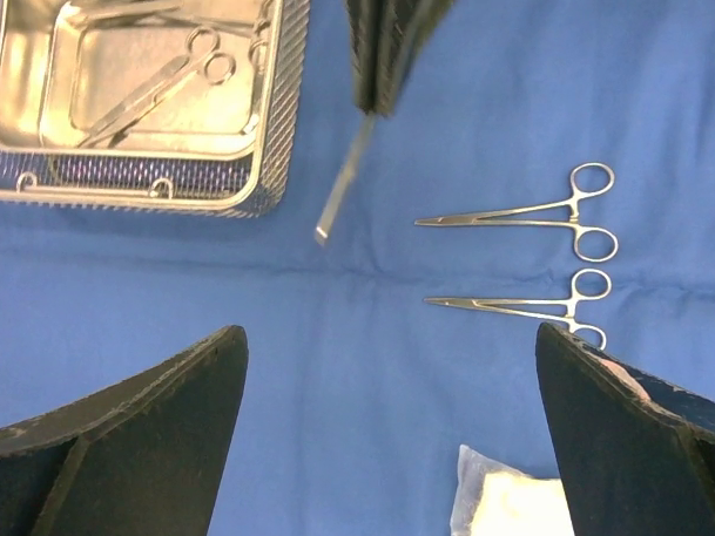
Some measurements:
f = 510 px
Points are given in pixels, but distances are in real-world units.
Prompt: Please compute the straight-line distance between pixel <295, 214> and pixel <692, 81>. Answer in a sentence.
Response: The segment joining pixel <295, 214> and pixel <692, 81> has a length of 0.299 metres.

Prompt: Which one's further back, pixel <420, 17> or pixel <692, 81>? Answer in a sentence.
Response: Between pixel <692, 81> and pixel <420, 17>, the one that lies farther from the camera is pixel <692, 81>.

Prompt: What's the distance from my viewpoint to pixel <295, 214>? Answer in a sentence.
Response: The camera depth at pixel <295, 214> is 0.397 metres.

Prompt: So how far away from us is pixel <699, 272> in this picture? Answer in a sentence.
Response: Seen from the camera, pixel <699, 272> lies at a depth of 0.321 metres.

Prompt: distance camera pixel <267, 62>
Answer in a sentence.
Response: From the look of it, pixel <267, 62> is 0.341 metres from the camera.

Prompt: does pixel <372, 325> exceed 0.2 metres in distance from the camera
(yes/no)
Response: yes

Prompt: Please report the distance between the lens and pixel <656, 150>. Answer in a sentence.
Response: The distance between the lens and pixel <656, 150> is 0.335 metres.

